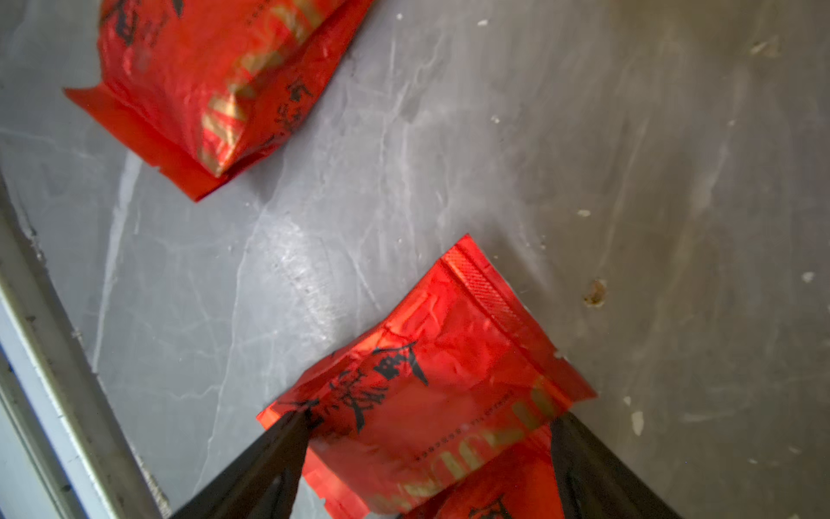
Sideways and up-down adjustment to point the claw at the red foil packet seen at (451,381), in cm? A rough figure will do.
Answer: Right: 1 centimetre / up: 2 centimetres
